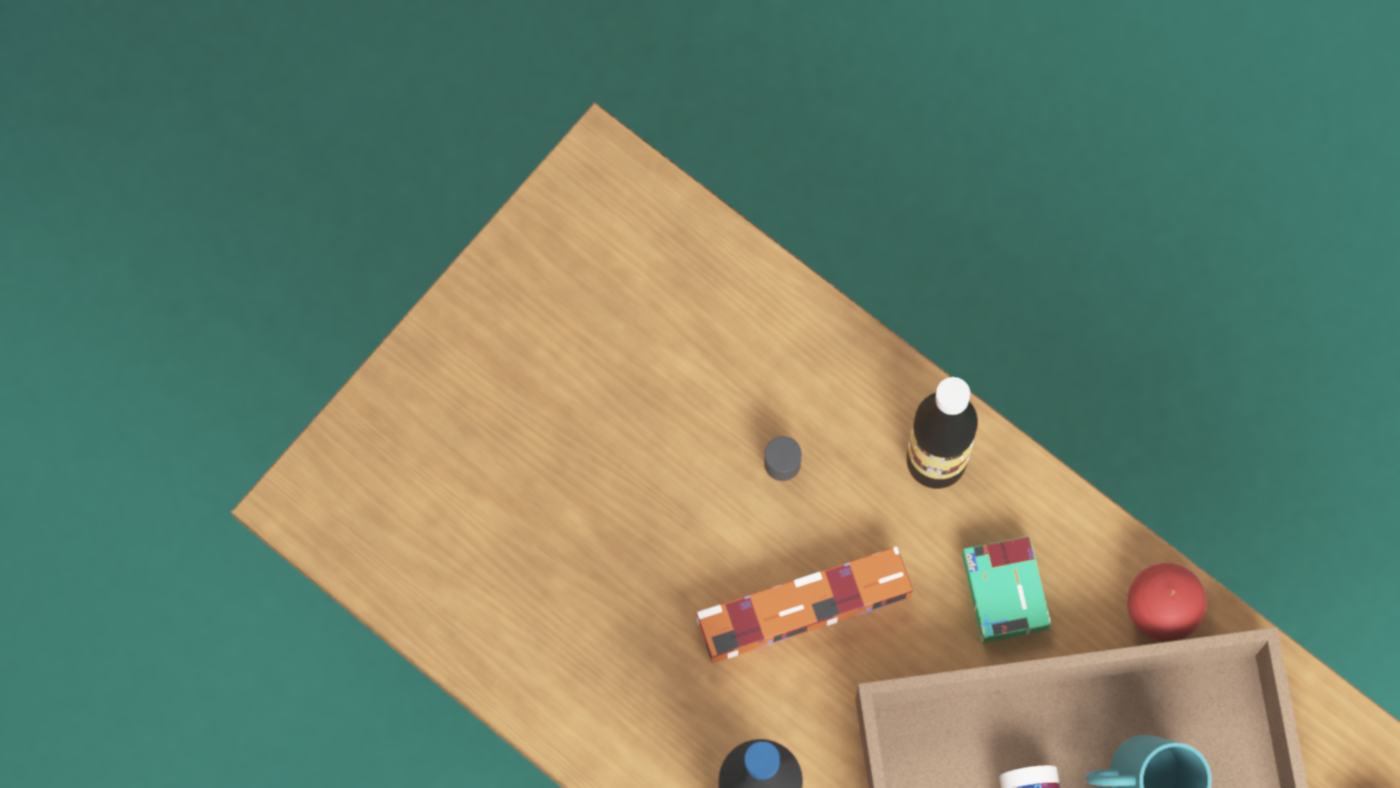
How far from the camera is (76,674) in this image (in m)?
3.757

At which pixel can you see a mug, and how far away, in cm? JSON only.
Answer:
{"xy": [1154, 765], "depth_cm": 296.1}

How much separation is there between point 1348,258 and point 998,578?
3.562ft

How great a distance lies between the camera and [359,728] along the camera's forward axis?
147.09 inches

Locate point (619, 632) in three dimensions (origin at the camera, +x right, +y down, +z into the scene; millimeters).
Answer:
(-78, 231, 3025)

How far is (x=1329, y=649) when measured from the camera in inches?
147.84

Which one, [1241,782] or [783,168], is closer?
[1241,782]

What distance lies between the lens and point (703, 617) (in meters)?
2.992

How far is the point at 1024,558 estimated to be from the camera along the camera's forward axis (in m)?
3.014

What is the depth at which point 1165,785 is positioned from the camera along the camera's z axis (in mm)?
2963

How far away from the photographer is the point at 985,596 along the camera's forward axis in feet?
9.856

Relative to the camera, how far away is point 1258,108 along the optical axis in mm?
3953

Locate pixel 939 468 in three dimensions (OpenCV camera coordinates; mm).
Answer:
(230, 71, 2989)

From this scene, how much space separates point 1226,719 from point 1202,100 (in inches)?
46.81

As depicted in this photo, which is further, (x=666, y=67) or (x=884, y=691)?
(x=666, y=67)

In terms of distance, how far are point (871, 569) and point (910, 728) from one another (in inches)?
6.18

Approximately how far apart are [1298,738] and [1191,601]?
0.163 meters

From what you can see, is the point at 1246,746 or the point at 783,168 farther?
the point at 783,168
